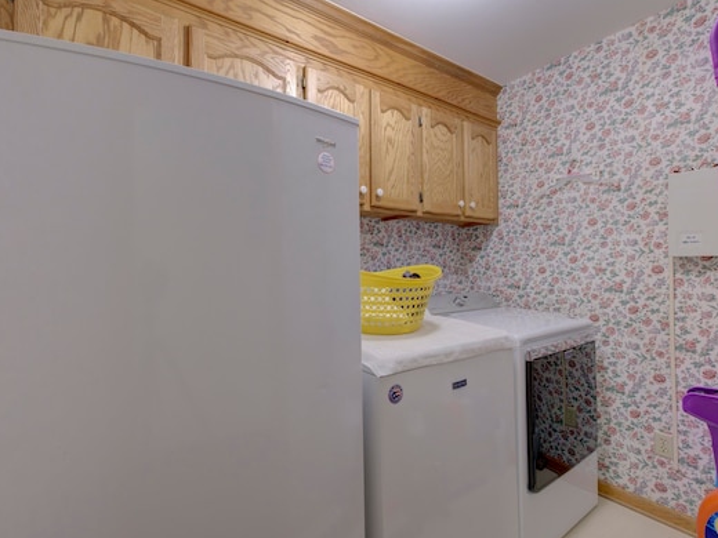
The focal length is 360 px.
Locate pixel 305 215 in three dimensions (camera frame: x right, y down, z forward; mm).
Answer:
(-122, -119, 789)

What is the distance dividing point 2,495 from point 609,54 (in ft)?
9.25

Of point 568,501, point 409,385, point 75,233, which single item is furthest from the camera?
point 568,501

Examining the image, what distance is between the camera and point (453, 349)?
118cm

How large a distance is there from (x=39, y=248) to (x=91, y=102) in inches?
9.8

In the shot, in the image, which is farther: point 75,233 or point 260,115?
point 260,115

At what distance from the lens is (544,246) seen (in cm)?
227

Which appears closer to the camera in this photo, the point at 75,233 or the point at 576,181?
the point at 75,233

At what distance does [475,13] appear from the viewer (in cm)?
171

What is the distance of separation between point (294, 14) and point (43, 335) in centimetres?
158

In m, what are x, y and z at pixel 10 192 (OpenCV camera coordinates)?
(-0.53, -0.12, 0.50)

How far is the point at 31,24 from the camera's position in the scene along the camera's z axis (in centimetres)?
100

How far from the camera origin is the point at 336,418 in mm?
845

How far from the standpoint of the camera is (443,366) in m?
1.16

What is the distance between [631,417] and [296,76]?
2.37 metres

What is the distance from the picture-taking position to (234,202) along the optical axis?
680 mm

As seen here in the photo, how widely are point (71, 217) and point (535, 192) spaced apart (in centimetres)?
238

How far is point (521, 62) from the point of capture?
86.1 inches

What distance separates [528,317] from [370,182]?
44.5 inches

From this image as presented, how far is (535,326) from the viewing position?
172 cm

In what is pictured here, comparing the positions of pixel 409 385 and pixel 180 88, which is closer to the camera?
pixel 180 88

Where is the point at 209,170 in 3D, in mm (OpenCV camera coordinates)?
(-283, -185, 651)

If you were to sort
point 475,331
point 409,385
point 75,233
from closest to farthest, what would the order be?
point 75,233, point 409,385, point 475,331
